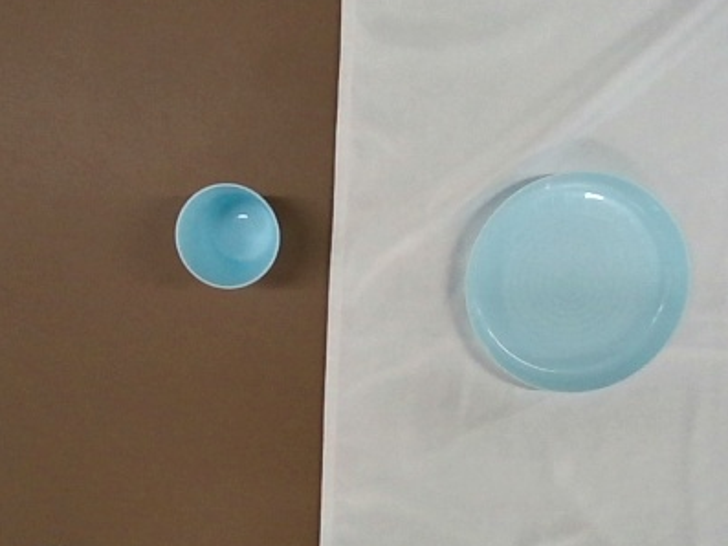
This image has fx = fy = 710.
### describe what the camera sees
A top-down view of a light blue cup on a brown surface and a light blue plate on a white cloth.

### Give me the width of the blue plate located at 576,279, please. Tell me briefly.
Probably around 190 mm.

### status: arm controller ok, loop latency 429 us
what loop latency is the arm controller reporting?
429 us

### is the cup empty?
Yes, it's empty

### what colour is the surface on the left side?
Brown

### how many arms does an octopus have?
An octopus has eight arms.

